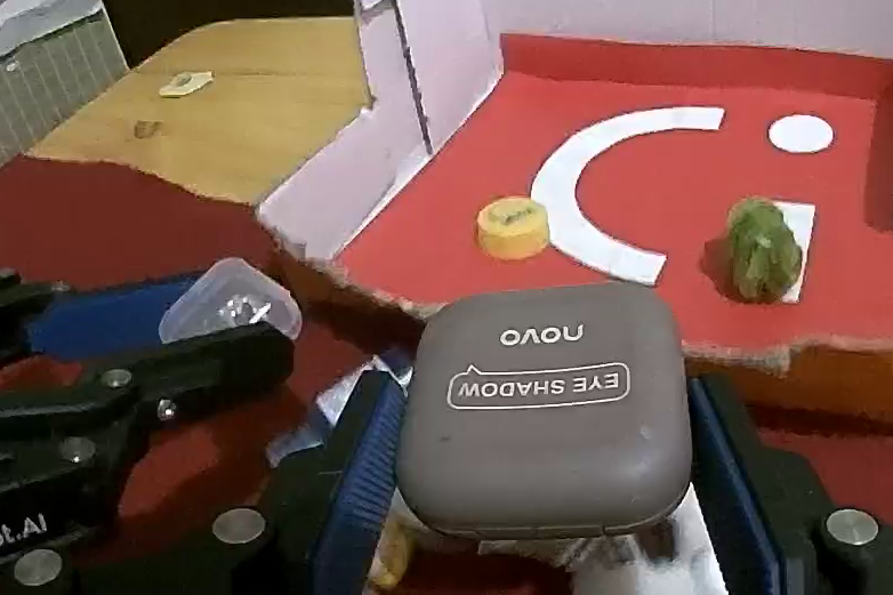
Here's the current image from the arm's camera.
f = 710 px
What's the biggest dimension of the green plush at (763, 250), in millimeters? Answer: 37 millimeters
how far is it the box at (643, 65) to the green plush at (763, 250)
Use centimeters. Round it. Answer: 18 centimeters
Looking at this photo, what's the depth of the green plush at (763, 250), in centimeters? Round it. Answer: 23 centimeters
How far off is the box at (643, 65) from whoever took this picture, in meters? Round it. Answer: 0.38 meters
